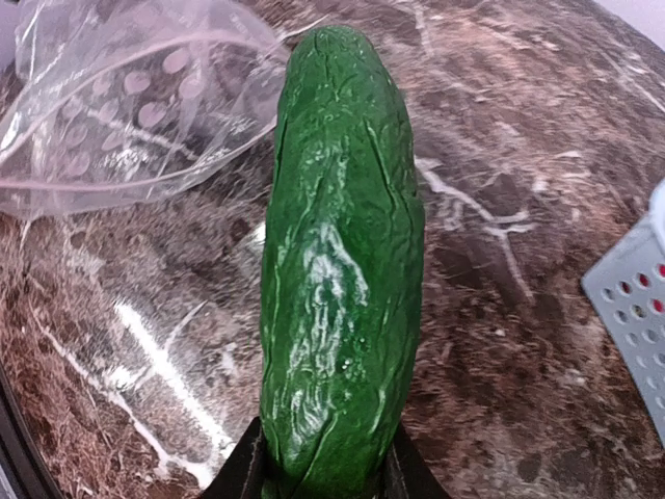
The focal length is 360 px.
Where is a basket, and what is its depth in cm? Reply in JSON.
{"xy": [624, 285], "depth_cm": 13.1}
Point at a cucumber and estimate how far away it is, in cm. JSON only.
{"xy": [343, 269], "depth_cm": 7.0}
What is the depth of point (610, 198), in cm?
18.7
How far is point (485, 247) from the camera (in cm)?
18.8
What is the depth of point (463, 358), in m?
0.170
